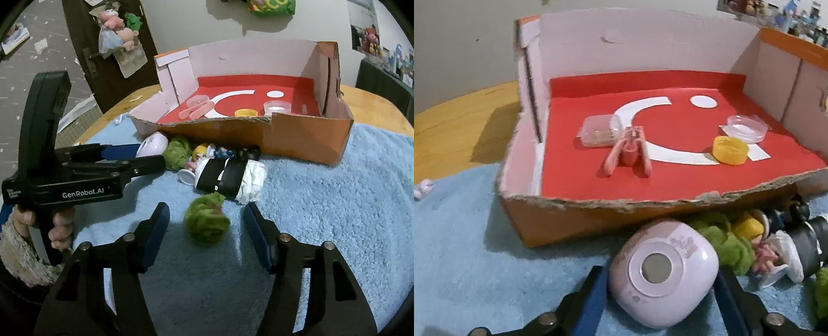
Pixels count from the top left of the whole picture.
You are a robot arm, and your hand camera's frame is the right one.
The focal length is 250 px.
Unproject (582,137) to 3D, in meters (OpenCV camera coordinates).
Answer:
(-0.032, -0.026, 0.207)

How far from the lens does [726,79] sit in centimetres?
30.5

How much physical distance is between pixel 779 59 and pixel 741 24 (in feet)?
0.22

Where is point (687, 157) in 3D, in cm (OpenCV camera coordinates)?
(5.3, -0.9, 19.6)

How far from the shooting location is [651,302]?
0.311 feet

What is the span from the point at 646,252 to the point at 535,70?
18.9 cm

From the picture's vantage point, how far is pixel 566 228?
122 millimetres

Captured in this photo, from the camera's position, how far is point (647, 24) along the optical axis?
0.26m

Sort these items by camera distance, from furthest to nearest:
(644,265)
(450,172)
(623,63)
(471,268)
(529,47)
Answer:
1. (623,63)
2. (450,172)
3. (529,47)
4. (471,268)
5. (644,265)

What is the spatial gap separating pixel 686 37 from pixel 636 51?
6.3cm

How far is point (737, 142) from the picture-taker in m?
0.20

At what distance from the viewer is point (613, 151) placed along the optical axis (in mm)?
180

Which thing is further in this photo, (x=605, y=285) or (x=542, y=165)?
(x=542, y=165)

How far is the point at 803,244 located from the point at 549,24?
29.8 cm

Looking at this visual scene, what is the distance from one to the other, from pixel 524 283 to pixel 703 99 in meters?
0.27

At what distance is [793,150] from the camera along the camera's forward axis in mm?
206

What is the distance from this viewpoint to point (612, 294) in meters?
0.11

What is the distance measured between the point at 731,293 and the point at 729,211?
0.206 feet

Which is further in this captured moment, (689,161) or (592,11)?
(592,11)

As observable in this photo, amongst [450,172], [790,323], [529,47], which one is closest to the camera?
[790,323]

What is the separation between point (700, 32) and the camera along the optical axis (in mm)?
266

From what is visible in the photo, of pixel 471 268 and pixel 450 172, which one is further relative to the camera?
pixel 450 172

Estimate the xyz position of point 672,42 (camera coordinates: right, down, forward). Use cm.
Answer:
(5.5, -15.5, 27.1)
